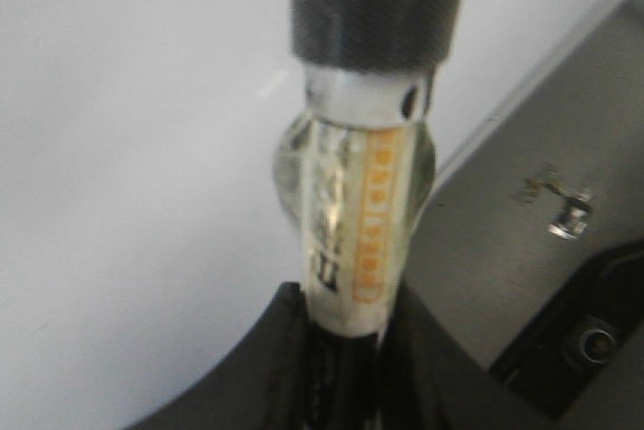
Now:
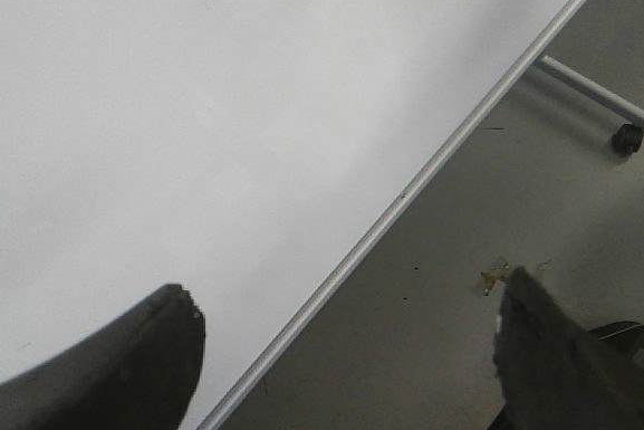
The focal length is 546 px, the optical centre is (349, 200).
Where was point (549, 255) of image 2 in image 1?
[601, 162]
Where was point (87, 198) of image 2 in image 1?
[115, 136]
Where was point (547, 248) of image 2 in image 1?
[600, 155]
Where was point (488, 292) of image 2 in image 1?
[531, 199]
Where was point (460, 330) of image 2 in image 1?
[498, 238]
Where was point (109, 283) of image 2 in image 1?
[148, 237]
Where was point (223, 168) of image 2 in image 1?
[284, 91]
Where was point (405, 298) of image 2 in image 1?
[442, 204]
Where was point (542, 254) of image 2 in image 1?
[594, 161]
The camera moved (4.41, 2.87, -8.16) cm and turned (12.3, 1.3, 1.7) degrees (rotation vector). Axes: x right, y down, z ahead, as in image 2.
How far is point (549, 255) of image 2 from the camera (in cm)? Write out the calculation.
Match in image 1: (601, 162)
Lens distortion: small
With the camera's turn undone = (601, 162) rotated by (-12.3, -1.3, -1.7) degrees = (588, 272)
Shift in x = 588 − 549 = 39 px
Pixels from centre = 588 − 349 = 239 px
Depth = (focal length × move right − pixels from centre × move ahead) ÷ shift = (546 × 4.41 − 239 × (-8.16)) ÷ 39 = (2407.86 − (-1950.24)) ÷ 39 = 4358.1 ÷ 39 = 111.7 cm
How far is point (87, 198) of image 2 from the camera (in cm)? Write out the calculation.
Match in image 1: (115, 136)
Lens distortion: small
With the camera's turn undone = (115, 136) rotated by (-12.3, -1.3, -1.7) degrees = (100, 261)
Shift in y = 261 − 198 = 63 px
Pixels from centre = 261 − 200 = 61 px
Depth = (focal length × move down − pixels from centre × move ahead) ÷ shift = (546 × 2.87 − 61 × (-8.16)) ÷ 63 = (1567.02 − (-497.76)) ÷ 63 = 2064.78 ÷ 63 = 32.8 cm
